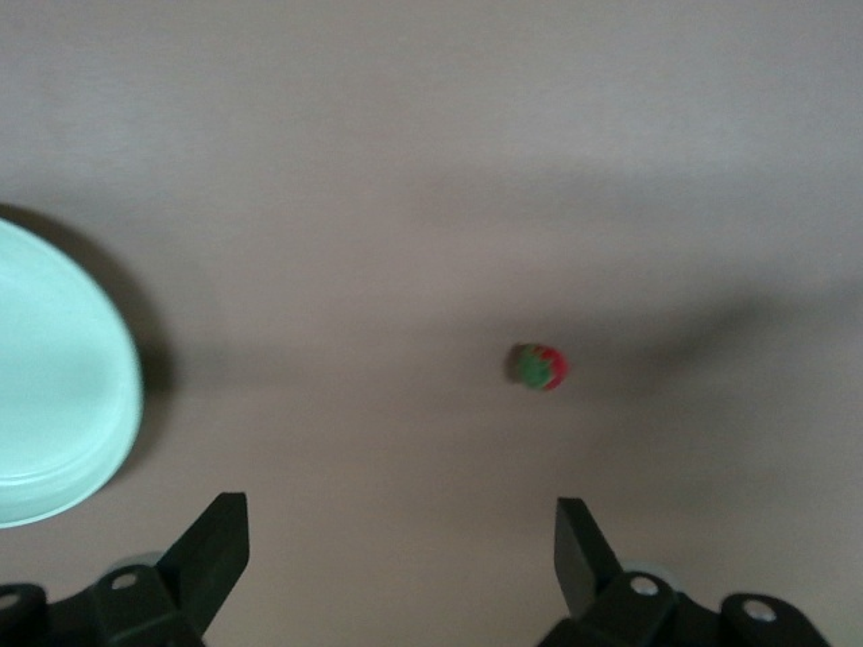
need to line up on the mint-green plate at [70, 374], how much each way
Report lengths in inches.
Just 8.4 inches to the left and 0.8 inches up.
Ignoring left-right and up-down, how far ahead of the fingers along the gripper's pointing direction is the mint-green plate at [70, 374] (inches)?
6.1 inches in the pointing direction.
